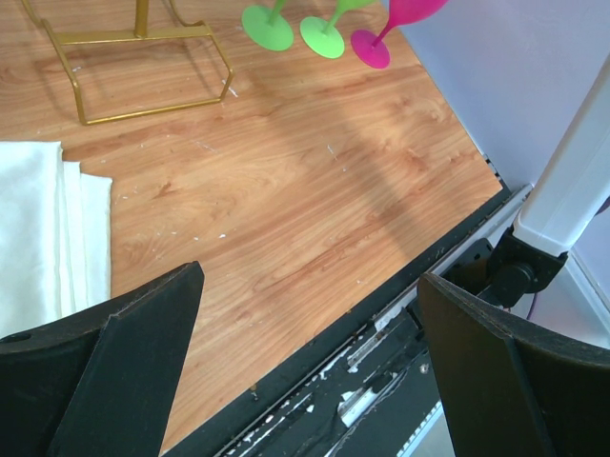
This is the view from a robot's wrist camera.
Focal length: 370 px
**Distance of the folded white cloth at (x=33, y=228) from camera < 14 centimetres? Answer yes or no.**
No.

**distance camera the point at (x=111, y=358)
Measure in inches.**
3 inches.

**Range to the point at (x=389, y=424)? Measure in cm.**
39 centimetres.

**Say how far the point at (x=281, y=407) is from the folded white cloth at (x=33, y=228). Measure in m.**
0.26 metres.

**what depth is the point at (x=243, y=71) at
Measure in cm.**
46 centimetres.

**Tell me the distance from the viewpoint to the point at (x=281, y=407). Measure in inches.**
14 inches.

